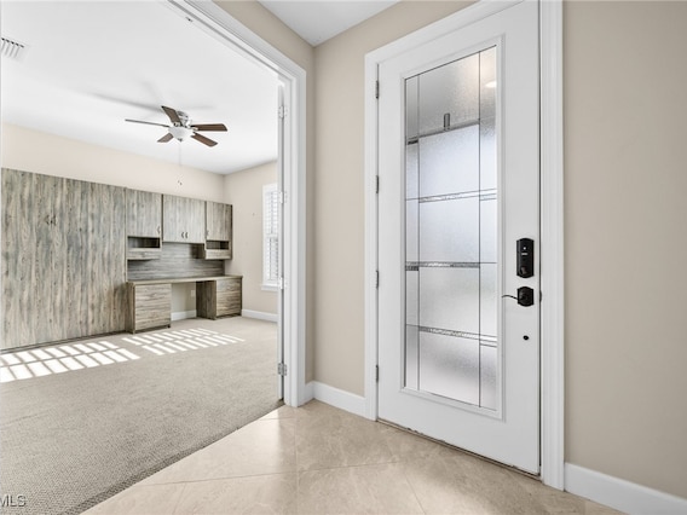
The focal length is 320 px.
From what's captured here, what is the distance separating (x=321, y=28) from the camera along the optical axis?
2316mm

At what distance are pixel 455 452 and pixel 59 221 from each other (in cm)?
511

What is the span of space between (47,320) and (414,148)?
4.90 metres

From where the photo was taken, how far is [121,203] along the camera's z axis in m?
4.67

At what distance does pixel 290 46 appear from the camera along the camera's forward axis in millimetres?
2313

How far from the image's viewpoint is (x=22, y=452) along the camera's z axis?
1744mm

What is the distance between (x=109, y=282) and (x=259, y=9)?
14.1 ft

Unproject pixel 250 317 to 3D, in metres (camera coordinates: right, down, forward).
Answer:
(-1.77, 1.14, 6.05)

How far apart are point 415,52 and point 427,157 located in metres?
0.67

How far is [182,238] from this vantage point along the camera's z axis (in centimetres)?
552

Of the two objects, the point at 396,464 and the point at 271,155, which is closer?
the point at 396,464

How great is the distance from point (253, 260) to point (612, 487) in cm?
558

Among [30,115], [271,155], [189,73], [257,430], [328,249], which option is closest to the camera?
[257,430]

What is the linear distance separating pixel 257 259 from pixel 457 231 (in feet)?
15.7

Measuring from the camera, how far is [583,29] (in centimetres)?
153

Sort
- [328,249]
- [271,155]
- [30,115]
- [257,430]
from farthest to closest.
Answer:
[271,155], [30,115], [328,249], [257,430]

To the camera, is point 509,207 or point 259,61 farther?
point 259,61

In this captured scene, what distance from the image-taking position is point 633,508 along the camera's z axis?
4.68ft

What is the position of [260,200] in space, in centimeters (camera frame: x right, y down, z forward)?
(-159, -109, 606)

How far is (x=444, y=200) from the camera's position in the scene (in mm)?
1928

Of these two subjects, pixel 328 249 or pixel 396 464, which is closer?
pixel 396 464

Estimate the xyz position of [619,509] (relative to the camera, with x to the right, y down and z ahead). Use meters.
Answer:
(1.19, 1.09, 1.45)

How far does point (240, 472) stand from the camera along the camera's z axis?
64.2 inches
